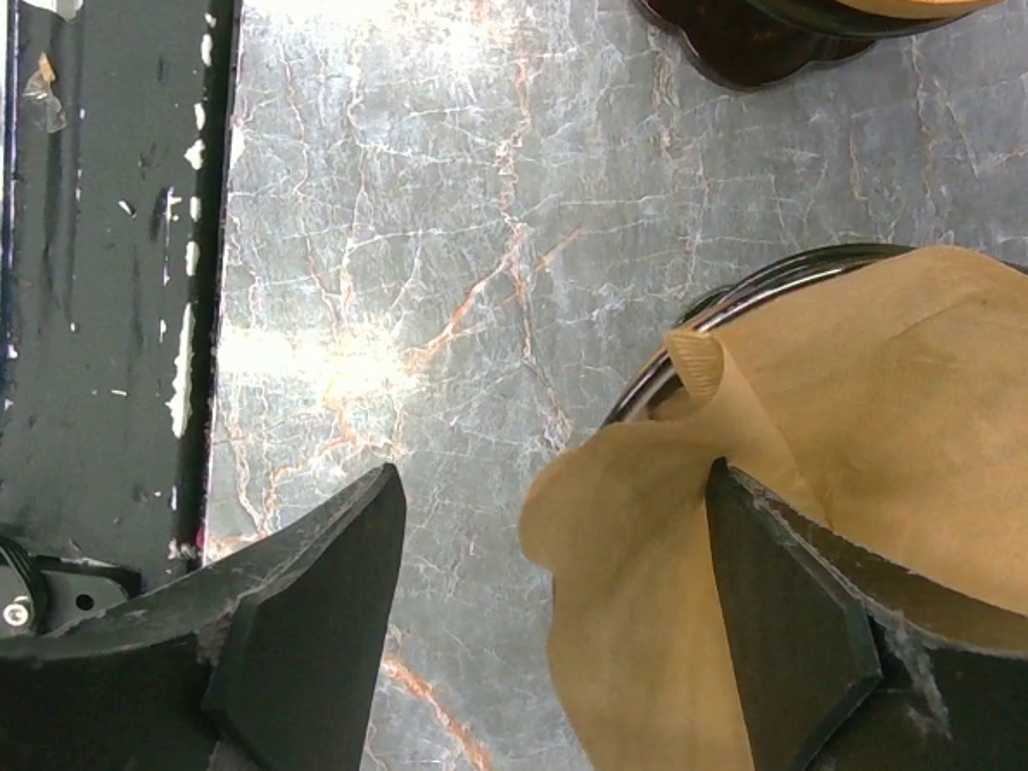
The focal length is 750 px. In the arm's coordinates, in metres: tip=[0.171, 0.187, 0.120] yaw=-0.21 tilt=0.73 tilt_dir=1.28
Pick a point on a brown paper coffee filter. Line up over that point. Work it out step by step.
Brown paper coffee filter: at (928, 391)
Where the gripper would land: (535, 389)
Gap right in the picture ≈ 0.071 m
Gap up in the picture ≈ 0.018 m
Picture right, in the arm's axes = (cos(yaw), sin(yaw)) = (cos(-0.21), sin(-0.21)) = (0.978, -0.208)
Picture up, in the arm's axes = (-sin(yaw), cos(yaw)) = (0.208, 0.978)
Move = gap right · picture right + gap up · picture up = 0.071 · (0.978, -0.208) + 0.018 · (0.208, 0.978) = (0.073, 0.003) m
Goal = tip + move = (0.171, 0.187) + (0.073, 0.003) = (0.244, 0.190) m
Length of the move = √(0.073² + 0.003²) = 0.073 m
Lined up before the move (within 0.02 m)? 0.073 ≥ 0.02, so no
